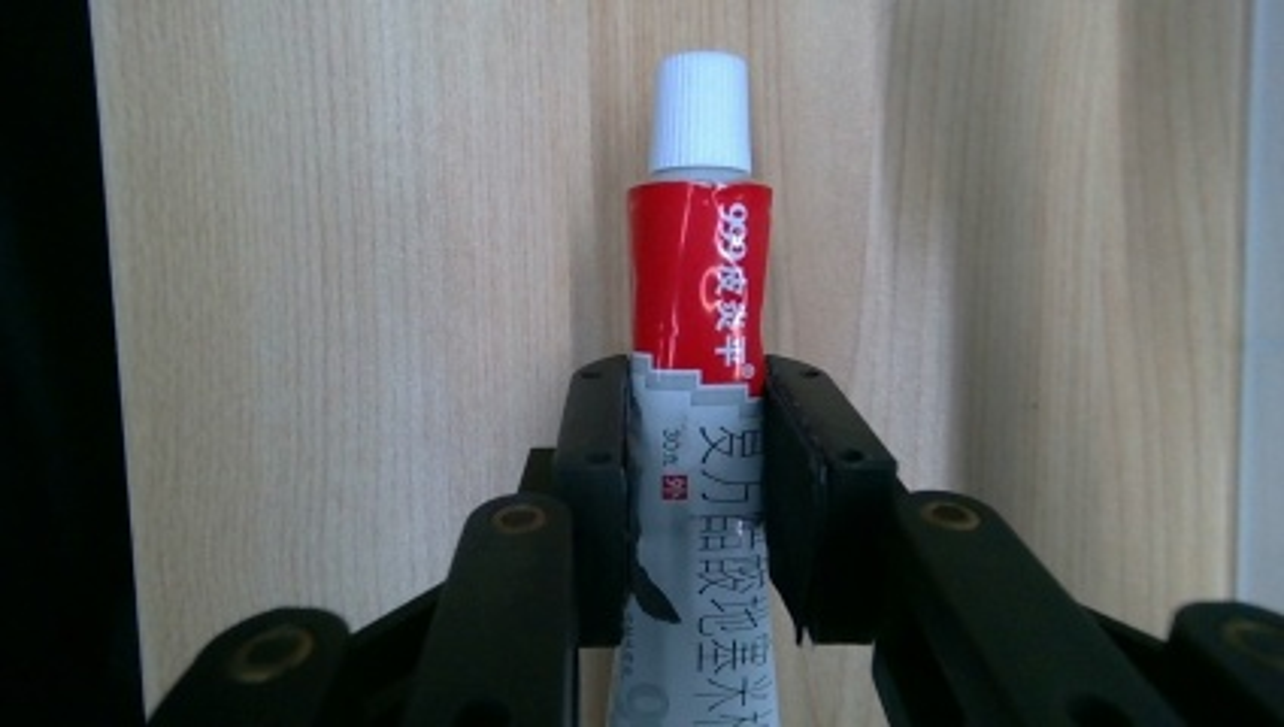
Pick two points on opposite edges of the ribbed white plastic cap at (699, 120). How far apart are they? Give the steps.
True span ~ 1.5 cm
Edges: (699, 53), (699, 168)
Span in the image = 168 - 53 = 115 px
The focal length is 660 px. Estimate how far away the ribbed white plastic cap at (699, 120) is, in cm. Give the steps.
Depth = focal length * true span / span in the image = 660 * 1.5 / 115 = 8.6 cm
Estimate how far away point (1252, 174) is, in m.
0.115
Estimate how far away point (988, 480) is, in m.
0.117
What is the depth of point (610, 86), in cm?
11.1
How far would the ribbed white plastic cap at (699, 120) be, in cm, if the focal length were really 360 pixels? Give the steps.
Depth = focal length * true span / span in the image = 360 * 1.5 / 115 = 4.7 cm
